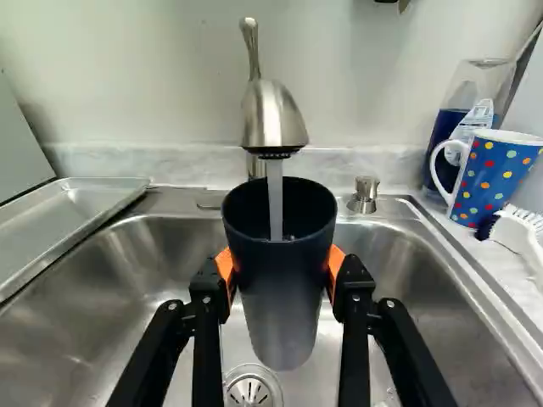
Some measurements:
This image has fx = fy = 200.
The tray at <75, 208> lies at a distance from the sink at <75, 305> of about 12.2 inches.
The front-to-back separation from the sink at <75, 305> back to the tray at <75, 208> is 7.5 inches.
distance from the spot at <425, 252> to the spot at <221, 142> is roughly 17.1 inches
